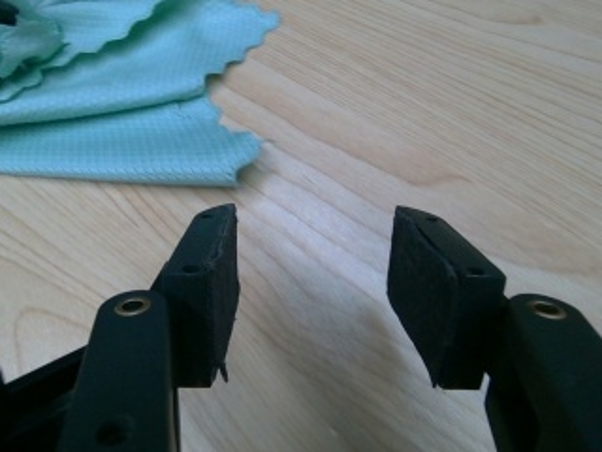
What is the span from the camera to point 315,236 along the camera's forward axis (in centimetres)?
13.2

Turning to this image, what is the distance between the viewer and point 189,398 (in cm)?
11.0

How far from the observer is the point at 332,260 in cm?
12.7

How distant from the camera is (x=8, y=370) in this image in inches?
4.51

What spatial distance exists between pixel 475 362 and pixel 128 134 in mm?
141

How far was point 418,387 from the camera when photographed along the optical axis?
110 mm

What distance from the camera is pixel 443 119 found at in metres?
0.156

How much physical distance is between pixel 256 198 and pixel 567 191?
0.104 meters

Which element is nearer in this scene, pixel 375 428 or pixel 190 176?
pixel 375 428

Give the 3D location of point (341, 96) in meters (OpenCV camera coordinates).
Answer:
(0.016, -0.051, 0.164)

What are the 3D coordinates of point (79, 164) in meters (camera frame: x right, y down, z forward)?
(-0.081, -0.023, 0.146)

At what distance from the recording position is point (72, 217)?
139mm

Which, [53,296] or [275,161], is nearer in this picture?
[53,296]

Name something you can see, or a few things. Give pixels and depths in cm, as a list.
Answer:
- cloth [100,104]: 15.9 cm

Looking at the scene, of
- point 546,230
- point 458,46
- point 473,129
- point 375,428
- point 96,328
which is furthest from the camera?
point 458,46

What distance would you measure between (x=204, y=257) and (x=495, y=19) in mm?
179

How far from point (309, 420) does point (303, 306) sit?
31mm

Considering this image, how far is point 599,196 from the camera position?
0.453ft
